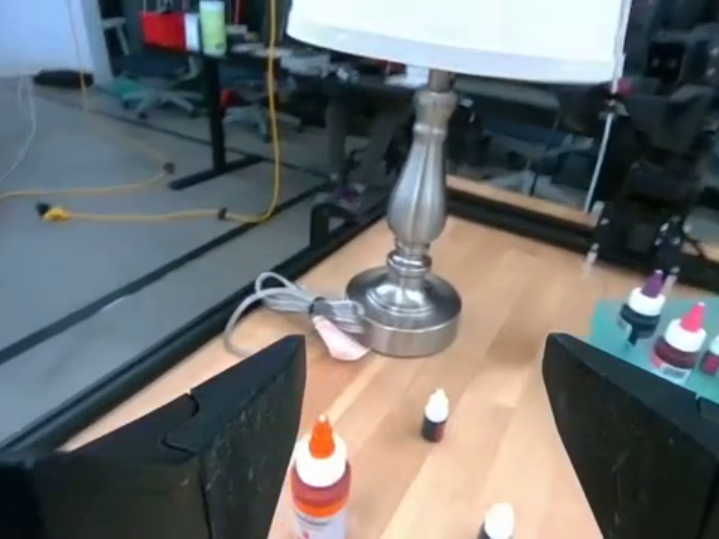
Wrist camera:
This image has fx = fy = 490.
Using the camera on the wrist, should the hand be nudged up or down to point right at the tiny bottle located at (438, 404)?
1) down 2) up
1) down
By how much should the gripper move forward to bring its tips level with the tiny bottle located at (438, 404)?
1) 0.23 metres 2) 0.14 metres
1) 0.23 metres
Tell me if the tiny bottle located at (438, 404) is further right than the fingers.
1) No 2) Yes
2) Yes
